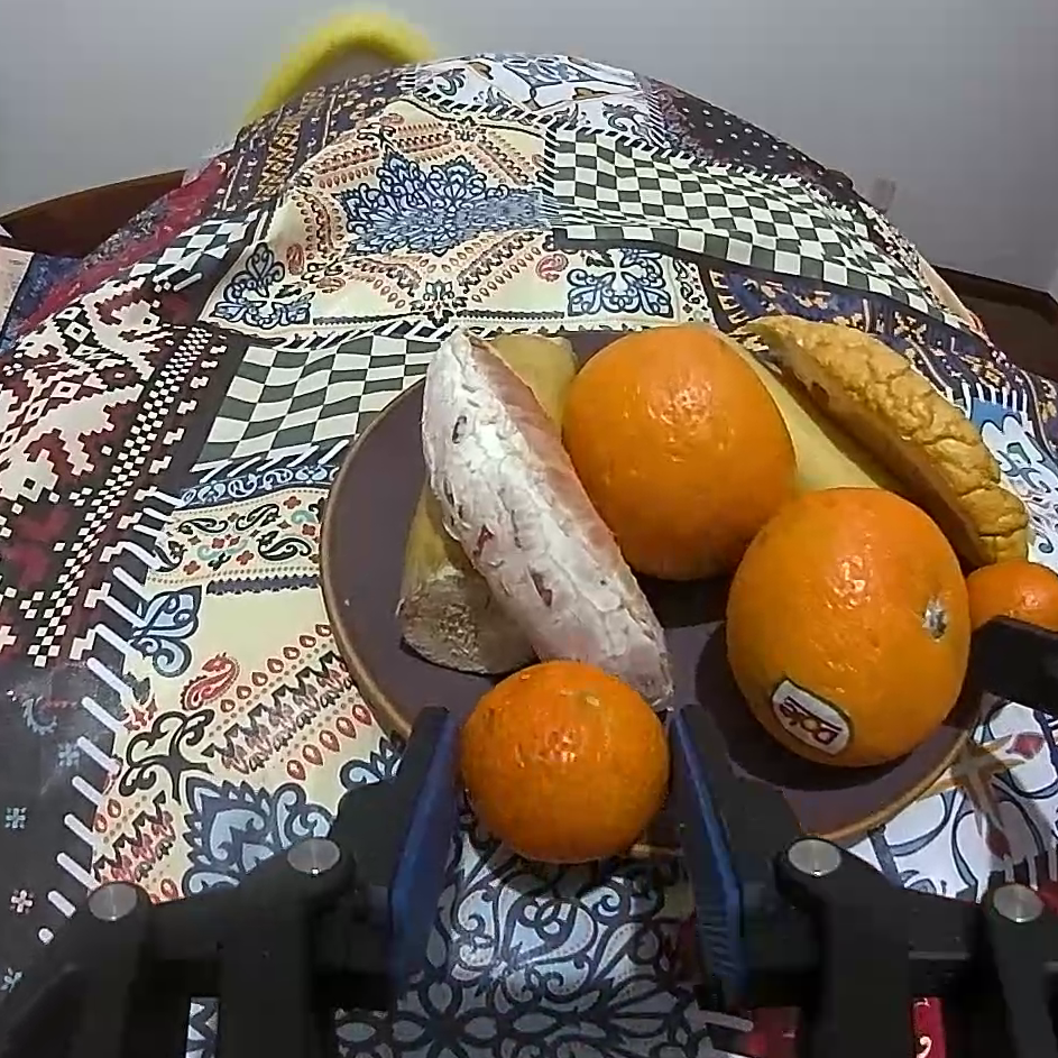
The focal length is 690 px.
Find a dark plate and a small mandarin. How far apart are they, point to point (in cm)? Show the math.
Dark plate: at (360, 546), depth ≈ 17.3 cm
Small mandarin: at (564, 760), depth ≈ 10.6 cm
Gap in the image plane ≈ 6.3 cm
Depth gap = 17.3 - 10.6 = 6.7 cm
Straight-line distance = sqrt(gap in the image plane^2 + depth gap^2) = sqrt(6.3^2 + 6.7^2) = 9.2 cm
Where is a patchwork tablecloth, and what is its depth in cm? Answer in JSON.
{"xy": [6, 525], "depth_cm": 15.4}
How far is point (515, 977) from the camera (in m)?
0.120
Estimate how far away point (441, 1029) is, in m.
0.110
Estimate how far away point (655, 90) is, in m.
0.499
